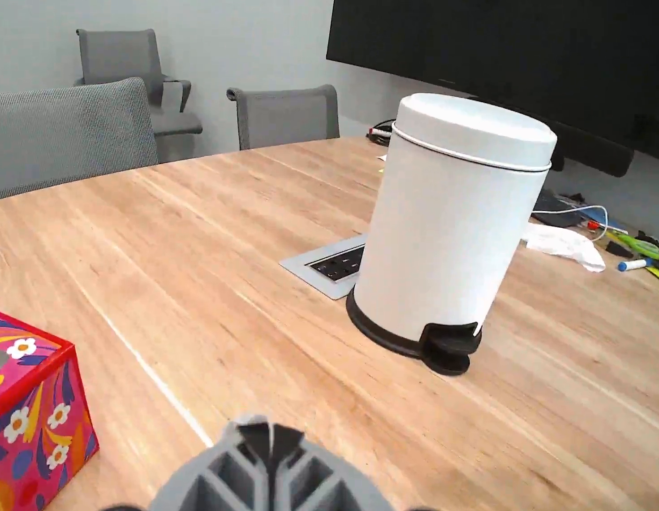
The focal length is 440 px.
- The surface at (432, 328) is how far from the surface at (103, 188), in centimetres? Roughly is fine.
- 68 cm
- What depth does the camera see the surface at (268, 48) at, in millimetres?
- 1941 mm
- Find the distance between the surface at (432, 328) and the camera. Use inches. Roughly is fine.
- 20 in
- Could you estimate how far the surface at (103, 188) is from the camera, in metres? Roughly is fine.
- 0.82 m
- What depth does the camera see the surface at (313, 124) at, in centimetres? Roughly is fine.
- 145 cm
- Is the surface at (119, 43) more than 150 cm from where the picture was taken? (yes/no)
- Yes
